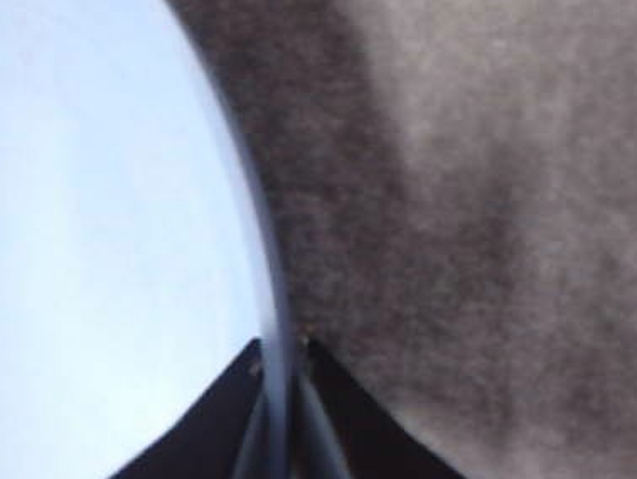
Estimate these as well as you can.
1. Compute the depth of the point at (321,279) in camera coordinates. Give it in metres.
0.139 metres
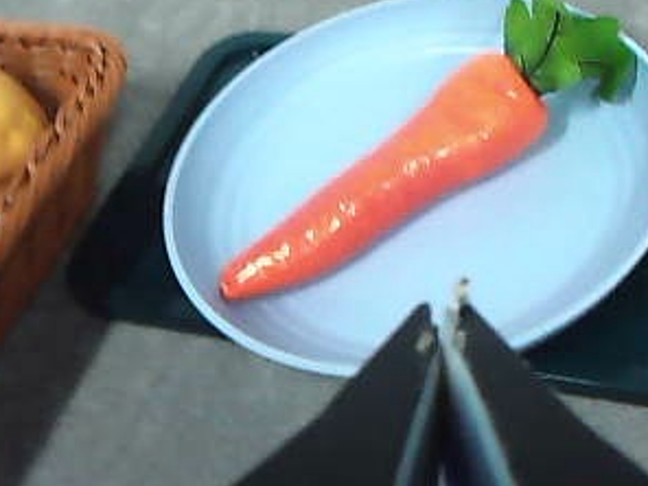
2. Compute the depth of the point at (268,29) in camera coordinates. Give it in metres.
0.502 metres
